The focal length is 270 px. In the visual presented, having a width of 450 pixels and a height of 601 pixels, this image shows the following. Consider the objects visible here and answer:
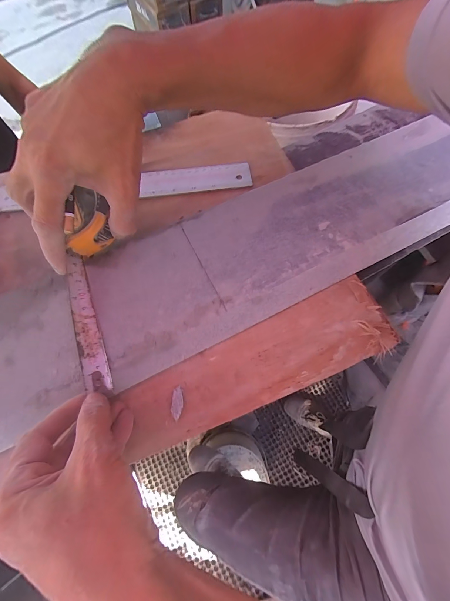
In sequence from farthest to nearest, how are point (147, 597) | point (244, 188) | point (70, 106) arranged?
point (244, 188) > point (70, 106) > point (147, 597)

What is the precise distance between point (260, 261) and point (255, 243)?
0.071 ft

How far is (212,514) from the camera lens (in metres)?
0.445

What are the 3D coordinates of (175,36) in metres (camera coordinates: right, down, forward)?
(-0.037, -0.196, 0.200)

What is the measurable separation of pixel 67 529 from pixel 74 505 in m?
0.010

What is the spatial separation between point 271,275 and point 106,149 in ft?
0.588

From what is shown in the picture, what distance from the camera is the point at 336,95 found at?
0.896 ft

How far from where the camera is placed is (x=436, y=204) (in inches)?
12.02

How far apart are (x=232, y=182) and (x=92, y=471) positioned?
322 millimetres

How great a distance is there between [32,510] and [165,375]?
0.428ft

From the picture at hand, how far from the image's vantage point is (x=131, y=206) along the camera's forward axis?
23.6cm

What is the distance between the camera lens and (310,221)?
298 millimetres

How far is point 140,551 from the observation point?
14.2 centimetres

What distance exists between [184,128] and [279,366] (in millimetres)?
338

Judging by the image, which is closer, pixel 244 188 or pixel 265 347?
pixel 265 347

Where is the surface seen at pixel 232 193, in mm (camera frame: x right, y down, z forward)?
(9, -134, 336)

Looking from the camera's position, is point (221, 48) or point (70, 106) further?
point (221, 48)

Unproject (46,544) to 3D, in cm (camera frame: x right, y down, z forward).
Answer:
(-9.2, 12.6, 13.9)

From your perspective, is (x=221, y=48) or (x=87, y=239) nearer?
(x=221, y=48)

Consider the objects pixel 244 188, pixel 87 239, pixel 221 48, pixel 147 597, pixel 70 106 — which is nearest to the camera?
pixel 147 597

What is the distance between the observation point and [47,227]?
8.81 inches

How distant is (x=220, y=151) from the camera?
0.364 metres

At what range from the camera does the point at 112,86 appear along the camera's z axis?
0.189 meters
